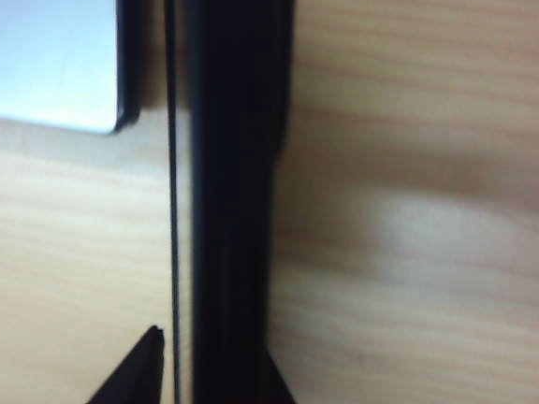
Is the silver Dell laptop near (43, 34) on the left or right of the gripper as seen in the photo? Answer in a sentence. Answer: Relative to the gripper, the silver Dell laptop near (43, 34) is on the left.
fingertips to the silver Dell laptop near (43, 34), forward component along the gripper's pointing direction only? Answer in a sentence. Answer: The remaining forward travel before the fingers are even with the silver Dell laptop near (43, 34) is 4.5 cm.
